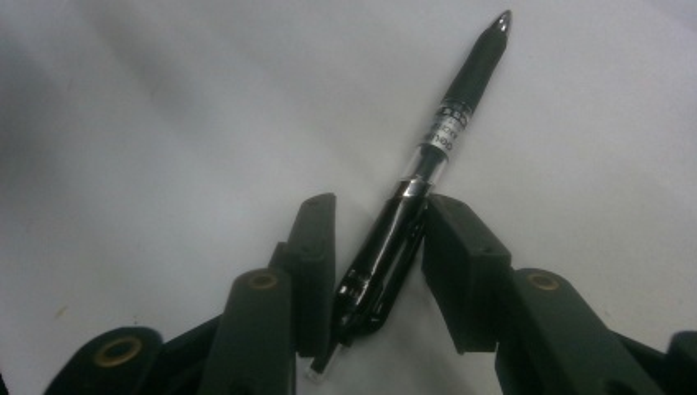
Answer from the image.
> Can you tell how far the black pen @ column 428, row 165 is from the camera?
115 millimeters
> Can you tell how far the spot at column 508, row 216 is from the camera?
116 millimeters
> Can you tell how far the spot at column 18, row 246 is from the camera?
112 millimeters
